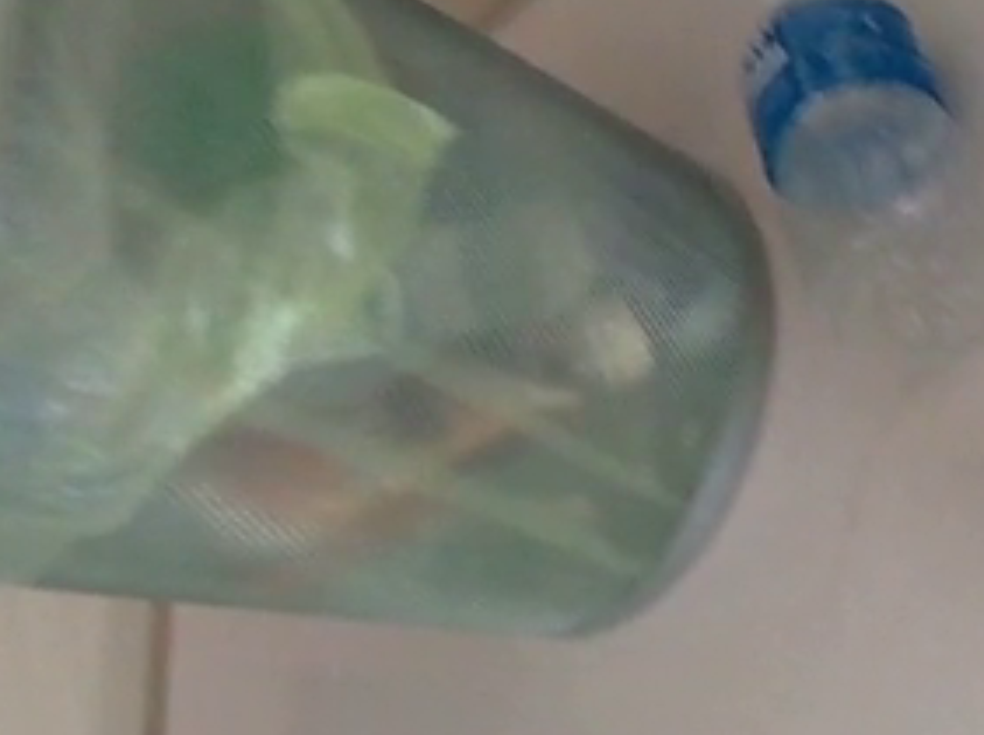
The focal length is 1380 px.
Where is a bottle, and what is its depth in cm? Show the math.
Position in the image: (905, 246)
Endpoints: (779, 197), (952, 112)
Apparent size = sqrt((952 - 779)^2 + (197 - 112)^2) = 193 px
Actual size: about 6.3 cm
Distance = focal length * actual size / apparent size = 1380 * 6.3 / 193 = 45.0 cm
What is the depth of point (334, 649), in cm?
71.8
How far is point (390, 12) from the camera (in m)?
0.423
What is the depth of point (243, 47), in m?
0.358
